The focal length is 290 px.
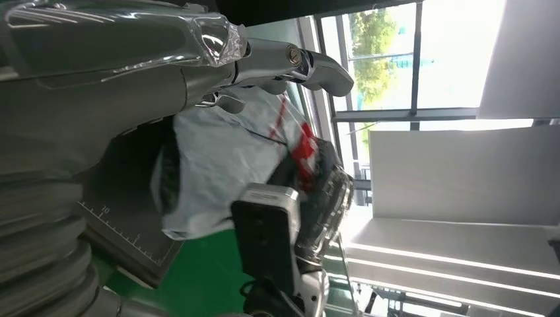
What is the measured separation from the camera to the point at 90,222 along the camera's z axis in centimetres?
22.3
